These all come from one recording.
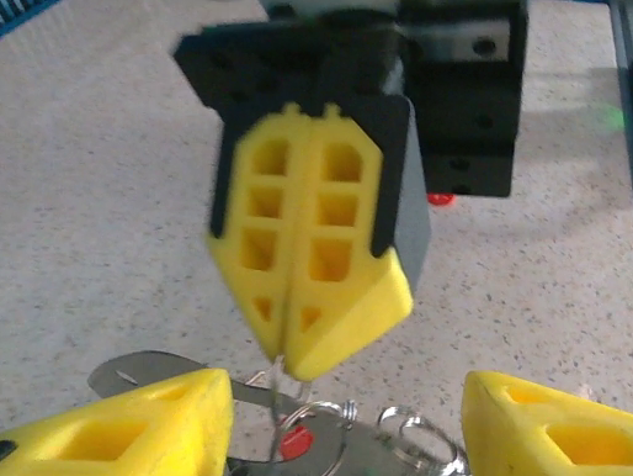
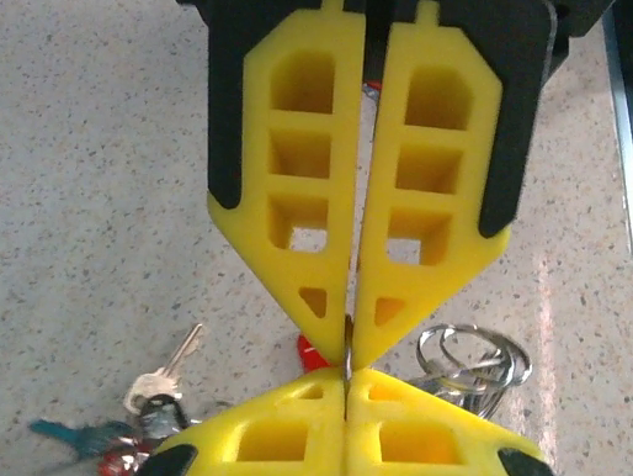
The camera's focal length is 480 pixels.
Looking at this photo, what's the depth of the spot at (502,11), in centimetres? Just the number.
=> 7.3
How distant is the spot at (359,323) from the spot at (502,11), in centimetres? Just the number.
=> 5.7
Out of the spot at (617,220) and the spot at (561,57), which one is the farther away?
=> spot at (617,220)
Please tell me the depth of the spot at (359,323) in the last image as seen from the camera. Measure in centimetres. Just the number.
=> 8.6
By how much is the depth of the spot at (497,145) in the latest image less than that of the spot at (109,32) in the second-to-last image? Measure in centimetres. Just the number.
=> 50.8
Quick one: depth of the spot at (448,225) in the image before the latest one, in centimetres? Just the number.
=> 35.3
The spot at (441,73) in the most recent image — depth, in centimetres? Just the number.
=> 7.7
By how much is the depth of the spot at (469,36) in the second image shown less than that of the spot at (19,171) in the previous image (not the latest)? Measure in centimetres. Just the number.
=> 35.0
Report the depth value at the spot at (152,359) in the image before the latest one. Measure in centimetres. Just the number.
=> 29.7
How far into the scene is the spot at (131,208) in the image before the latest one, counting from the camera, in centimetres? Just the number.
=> 38.6
